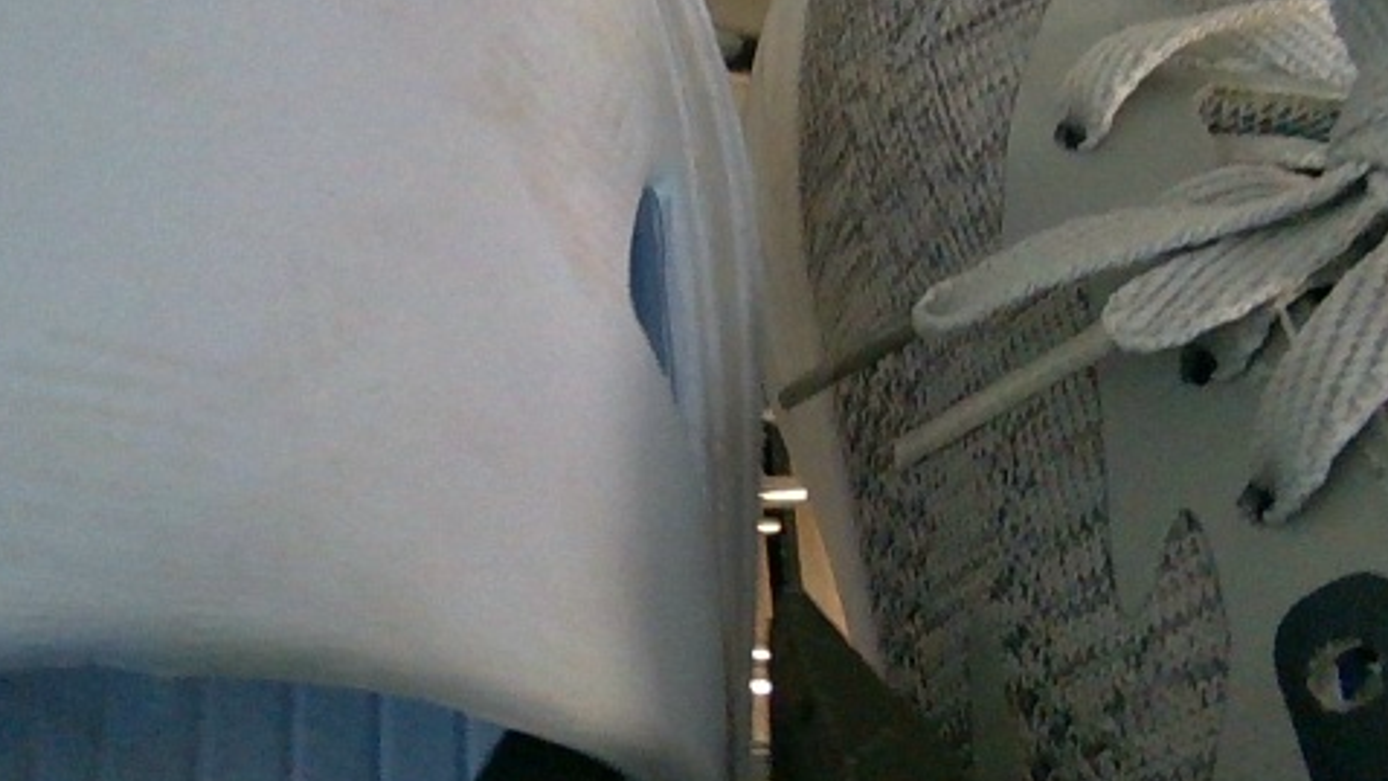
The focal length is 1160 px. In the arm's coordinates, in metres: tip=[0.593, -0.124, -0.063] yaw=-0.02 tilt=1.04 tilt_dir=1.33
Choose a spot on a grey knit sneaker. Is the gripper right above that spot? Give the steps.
Grey knit sneaker: at (1049, 378)
Going straight down, the gripper lands at: (704, 621)
Gap right in the picture ~ 0.024 m
Gap up in the picture ~ 0.018 m
Picture right, in the arm's axes = (cos(yaw), sin(yaw)) = (cos(-0.02), sin(-0.02)) = (1.000, -0.020)
Picture up, in the arm's axes = (-sin(yaw), cos(yaw)) = (0.020, 1.000)
Move = gap right * picture right + gap up * picture up = 0.024 * (1.000, -0.020) + 0.018 * (0.020, 1.000) = (0.024, 0.018) m
Target = tip + move = (0.593, -0.124) + (0.024, 0.018) = (0.617, -0.106) m
Distance to move = sqrt(0.024**2 + 0.018**2) = 0.030 m
Lined up (within 0.02 m)? 0.030 >= 0.02, so no
